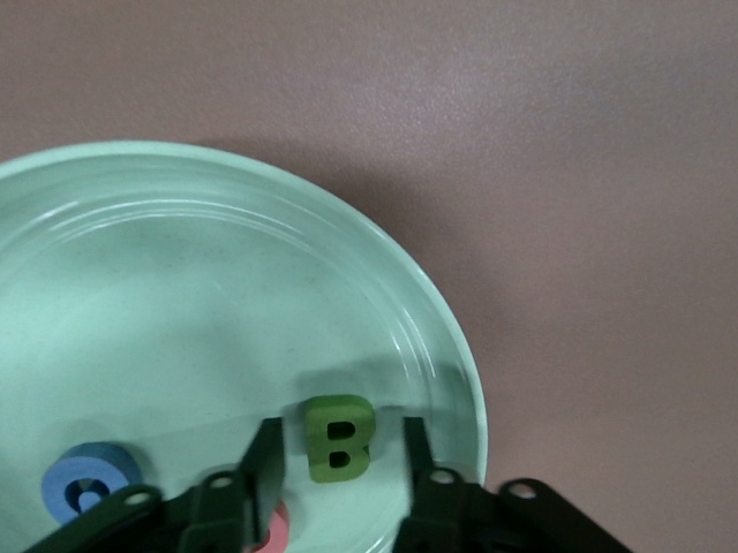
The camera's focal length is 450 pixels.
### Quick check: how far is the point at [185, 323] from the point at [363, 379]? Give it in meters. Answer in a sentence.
The point at [185, 323] and the point at [363, 379] sit about 0.065 metres from each other.

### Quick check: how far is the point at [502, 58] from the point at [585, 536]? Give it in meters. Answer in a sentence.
The point at [502, 58] and the point at [585, 536] sit about 0.133 metres from each other.

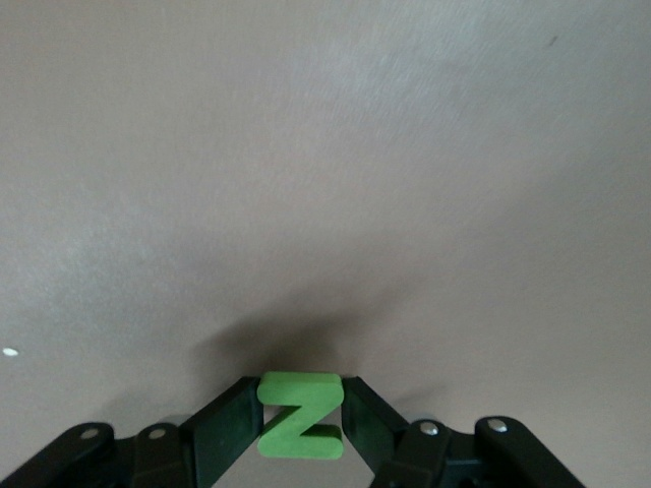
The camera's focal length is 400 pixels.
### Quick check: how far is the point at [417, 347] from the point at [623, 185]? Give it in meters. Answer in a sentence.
The point at [417, 347] and the point at [623, 185] sit about 0.099 metres from each other.

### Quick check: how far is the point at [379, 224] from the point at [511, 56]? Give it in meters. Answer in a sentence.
The point at [379, 224] and the point at [511, 56] sit about 0.076 metres from each other.

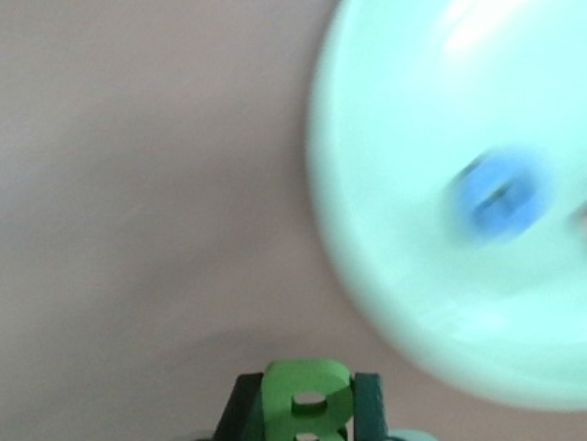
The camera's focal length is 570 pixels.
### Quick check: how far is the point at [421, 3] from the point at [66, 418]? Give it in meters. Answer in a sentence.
The point at [421, 3] and the point at [66, 418] sit about 0.210 metres from each other.

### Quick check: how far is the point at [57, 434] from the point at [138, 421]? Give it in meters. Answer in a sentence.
The point at [57, 434] and the point at [138, 421] sit about 0.033 metres from each other.

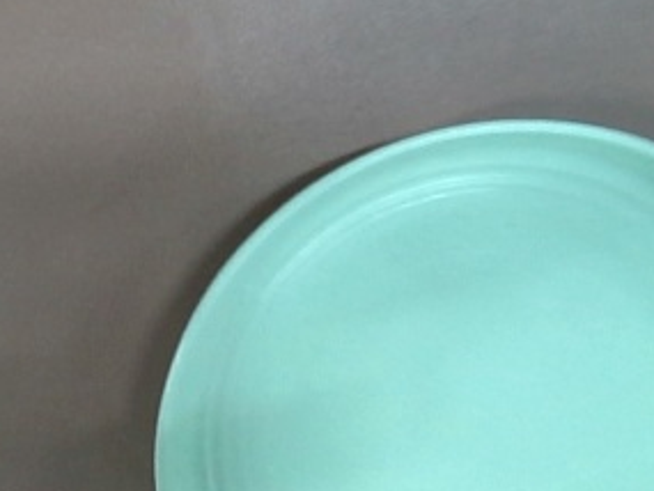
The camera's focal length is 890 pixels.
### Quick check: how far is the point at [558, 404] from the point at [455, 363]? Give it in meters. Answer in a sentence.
The point at [558, 404] and the point at [455, 363] sit about 0.034 metres from each other.

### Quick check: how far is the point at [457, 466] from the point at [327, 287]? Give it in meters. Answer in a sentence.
The point at [457, 466] and the point at [327, 287] sit about 0.070 metres from each other.

